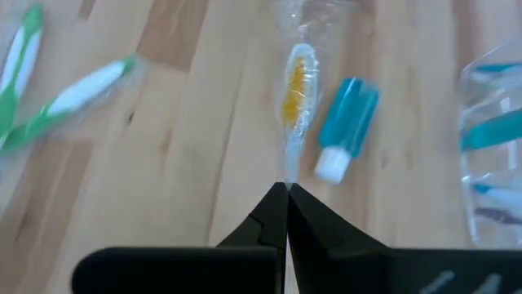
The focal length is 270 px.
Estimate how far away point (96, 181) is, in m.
0.189
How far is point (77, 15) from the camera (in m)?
0.218
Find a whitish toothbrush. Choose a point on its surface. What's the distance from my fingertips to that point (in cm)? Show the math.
Where the fingertips would meet: at (286, 193), depth ≈ 10.9 cm
Whitish toothbrush: at (82, 93), depth ≈ 19.7 cm
Ahead = object depth − fingertip depth = 19.7 − 10.9 = 8.8 cm
Right of the fingertips ≈ -14.4 cm
Down from the fingertips ≈ -5.9 cm
Distance = √(ahead² + right² + down²) = √(8.8² + (-14.4)² + (-5.9)²) = 17.9 cm
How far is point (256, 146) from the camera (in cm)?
21.7
